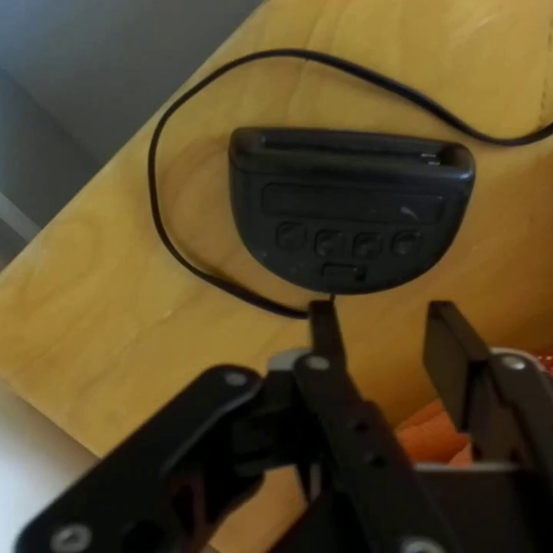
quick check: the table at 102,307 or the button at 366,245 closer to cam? That would be the button.
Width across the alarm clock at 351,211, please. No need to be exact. It measures about 9 cm.
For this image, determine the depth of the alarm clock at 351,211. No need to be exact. About 22 cm from the camera.
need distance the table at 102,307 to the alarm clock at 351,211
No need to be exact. Best guess: 13 cm.
